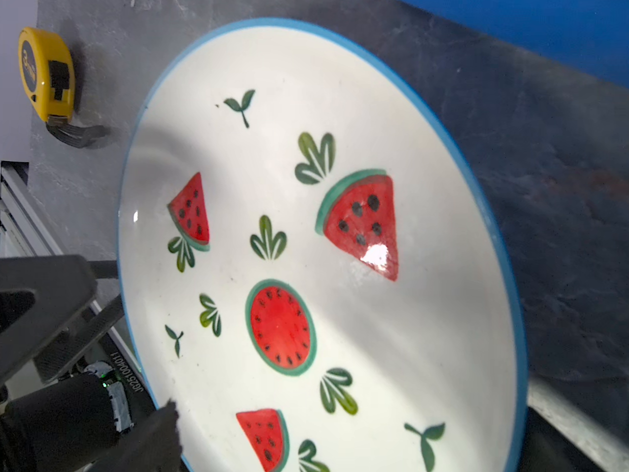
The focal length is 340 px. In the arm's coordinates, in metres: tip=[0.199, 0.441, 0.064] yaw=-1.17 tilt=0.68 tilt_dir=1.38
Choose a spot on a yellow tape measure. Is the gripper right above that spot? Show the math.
Yellow tape measure: at (46, 67)
Spot straight below the gripper: (386, 379)
Error right in the image ≈ -0.284 m
Error up in the image ≈ 0.148 m
Image right, in the arm's axes = (cos(yaw), sin(yaw)) = (cos(-1.17), sin(-1.17)) = (0.390, -0.921)
Image up, in the arm's axes = (-sin(yaw), cos(yaw)) = (0.921, 0.390)
Move = error right * image right + error up * image up = -0.284 * (0.390, -0.921) + 0.148 * (0.921, 0.390) = (0.026, 0.319) m
Goal = tip + move = (0.199, 0.441) + (0.026, 0.319) = (0.225, 0.760) m
Length of the move = sqrt(0.026^2 + 0.319^2) = 0.320 m
Lined up (within 0.02 m)? 0.320 >= 0.02, so no
